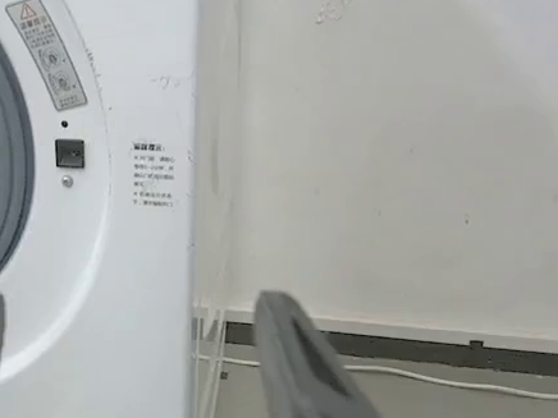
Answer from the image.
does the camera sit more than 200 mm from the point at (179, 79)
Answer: Yes
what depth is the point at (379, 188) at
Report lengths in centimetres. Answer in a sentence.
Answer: The distance from the camera to the point at (379, 188) is 99.8 cm.
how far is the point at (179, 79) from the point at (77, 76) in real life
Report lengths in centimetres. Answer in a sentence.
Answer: The actual distance between the point at (77, 76) and the point at (179, 79) is close to 7.9 cm.
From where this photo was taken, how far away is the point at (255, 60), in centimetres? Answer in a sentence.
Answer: From the viewpoint of this photo, the point at (255, 60) is 93.4 cm away.
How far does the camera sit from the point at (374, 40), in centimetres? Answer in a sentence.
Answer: Along the camera's viewing axis, the point at (374, 40) is 93.2 cm out.
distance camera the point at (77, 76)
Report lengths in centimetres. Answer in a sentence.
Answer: The z-distance from the camera to the point at (77, 76) is 43.7 cm.
